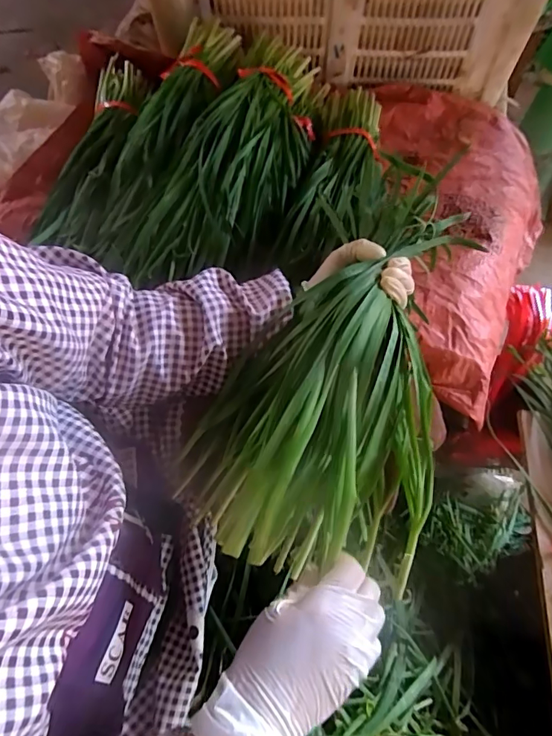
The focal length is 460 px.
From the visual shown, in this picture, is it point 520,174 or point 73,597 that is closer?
point 73,597

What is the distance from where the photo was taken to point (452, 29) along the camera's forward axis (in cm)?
73.3

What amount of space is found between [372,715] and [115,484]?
419 mm

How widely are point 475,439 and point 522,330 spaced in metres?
0.251

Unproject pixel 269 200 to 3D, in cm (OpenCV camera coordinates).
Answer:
(-1.0, -21.7, 59.8)

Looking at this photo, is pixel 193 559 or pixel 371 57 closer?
pixel 193 559

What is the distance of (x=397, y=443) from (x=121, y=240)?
0.390 metres

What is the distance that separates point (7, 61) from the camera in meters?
1.571

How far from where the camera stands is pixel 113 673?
34.1 cm

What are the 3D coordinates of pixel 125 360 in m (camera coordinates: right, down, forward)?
(-0.136, -0.006, 0.409)

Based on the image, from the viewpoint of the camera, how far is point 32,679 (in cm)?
23.4

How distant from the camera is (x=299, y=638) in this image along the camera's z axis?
0.295m

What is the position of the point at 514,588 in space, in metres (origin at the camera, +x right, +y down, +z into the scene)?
(0.380, 0.354, 0.739)

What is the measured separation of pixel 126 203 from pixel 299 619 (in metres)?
0.503

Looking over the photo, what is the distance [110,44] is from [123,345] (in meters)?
0.639

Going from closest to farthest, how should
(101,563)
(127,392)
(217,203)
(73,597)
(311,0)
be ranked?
(73,597), (101,563), (127,392), (217,203), (311,0)

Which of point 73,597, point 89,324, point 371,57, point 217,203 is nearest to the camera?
point 73,597

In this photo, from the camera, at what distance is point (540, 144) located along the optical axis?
1.202m

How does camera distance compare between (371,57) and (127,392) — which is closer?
(127,392)

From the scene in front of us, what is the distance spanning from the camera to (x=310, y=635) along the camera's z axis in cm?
29.6

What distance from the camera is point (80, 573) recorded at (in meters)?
0.245

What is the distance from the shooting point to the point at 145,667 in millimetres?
435

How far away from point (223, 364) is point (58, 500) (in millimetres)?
219
